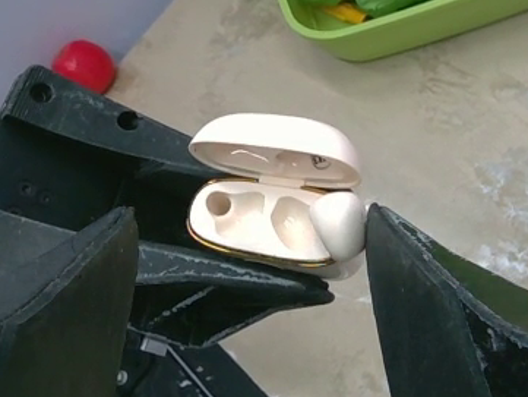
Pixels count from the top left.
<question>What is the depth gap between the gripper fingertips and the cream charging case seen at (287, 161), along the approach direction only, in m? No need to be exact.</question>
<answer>Close to 0.02 metres.</answer>
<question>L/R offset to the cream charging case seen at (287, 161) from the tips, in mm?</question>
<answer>Probably 11 millimetres right.</answer>
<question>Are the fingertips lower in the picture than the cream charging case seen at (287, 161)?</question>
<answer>Yes.</answer>
